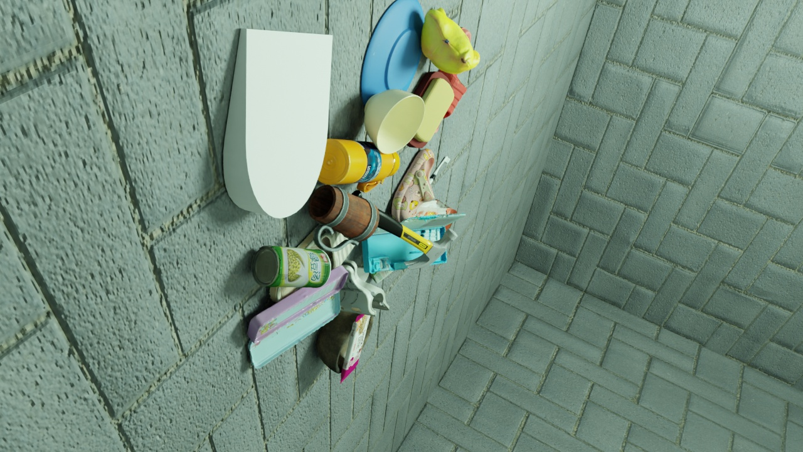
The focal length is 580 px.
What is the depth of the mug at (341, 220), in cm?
103.0
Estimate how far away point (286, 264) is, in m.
0.919
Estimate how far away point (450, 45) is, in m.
1.081
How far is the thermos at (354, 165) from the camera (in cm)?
104.7
